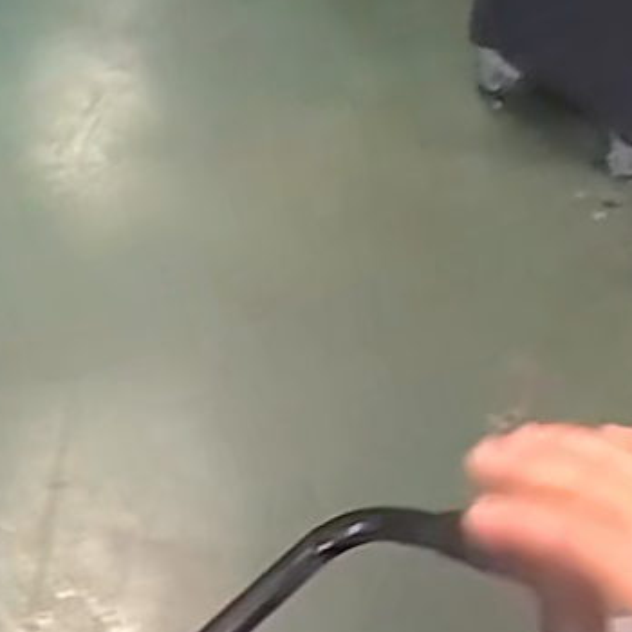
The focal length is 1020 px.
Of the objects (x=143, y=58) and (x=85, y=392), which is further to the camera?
(x=143, y=58)

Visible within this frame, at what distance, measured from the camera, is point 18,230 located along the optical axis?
5.318ft

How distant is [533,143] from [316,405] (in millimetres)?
556

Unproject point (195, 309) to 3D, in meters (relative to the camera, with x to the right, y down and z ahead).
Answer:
(-0.197, -0.010, 1.646)

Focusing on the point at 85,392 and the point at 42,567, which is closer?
the point at 42,567

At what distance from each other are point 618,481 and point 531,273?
119.8cm

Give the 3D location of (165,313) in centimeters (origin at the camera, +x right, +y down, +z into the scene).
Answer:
(-24.6, -0.4, 163.8)

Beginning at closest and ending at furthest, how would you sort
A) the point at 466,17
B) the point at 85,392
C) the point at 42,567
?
the point at 42,567 < the point at 85,392 < the point at 466,17

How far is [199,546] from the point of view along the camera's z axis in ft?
4.595

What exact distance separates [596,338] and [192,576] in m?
0.698

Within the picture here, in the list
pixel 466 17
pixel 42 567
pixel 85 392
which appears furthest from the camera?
pixel 466 17

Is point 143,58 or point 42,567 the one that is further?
point 143,58

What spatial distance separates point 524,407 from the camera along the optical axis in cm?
154.2

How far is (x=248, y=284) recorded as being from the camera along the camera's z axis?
166.9 cm

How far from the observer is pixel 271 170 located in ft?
5.581

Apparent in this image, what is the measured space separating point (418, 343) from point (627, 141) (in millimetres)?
440

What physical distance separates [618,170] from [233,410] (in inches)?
28.32

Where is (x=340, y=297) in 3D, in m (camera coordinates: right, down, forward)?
(0.036, -0.029, 1.611)

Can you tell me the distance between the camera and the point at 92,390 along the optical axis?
1515mm

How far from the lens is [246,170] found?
1.701 metres

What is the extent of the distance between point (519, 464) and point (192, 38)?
1.392 metres

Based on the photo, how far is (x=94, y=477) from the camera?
1413 millimetres

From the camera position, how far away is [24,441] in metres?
1.386
